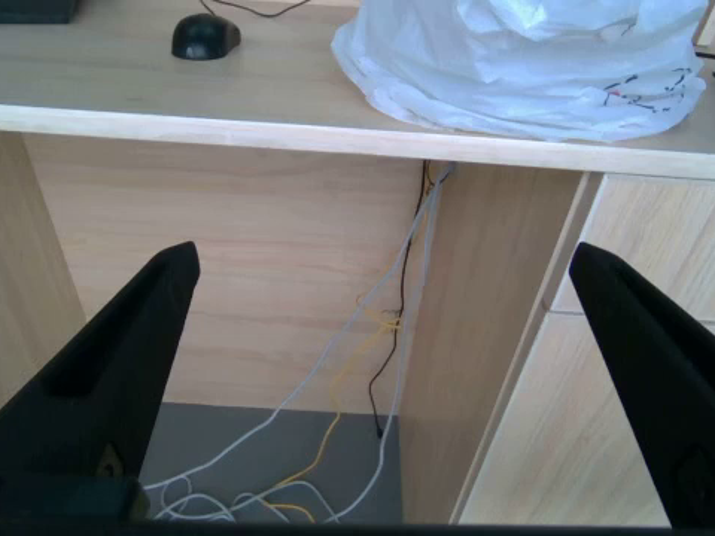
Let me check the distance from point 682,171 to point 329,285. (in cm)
69.6 centimetres
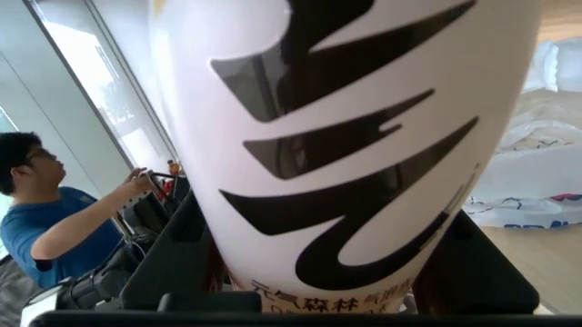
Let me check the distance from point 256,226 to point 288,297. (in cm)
2.5 centimetres
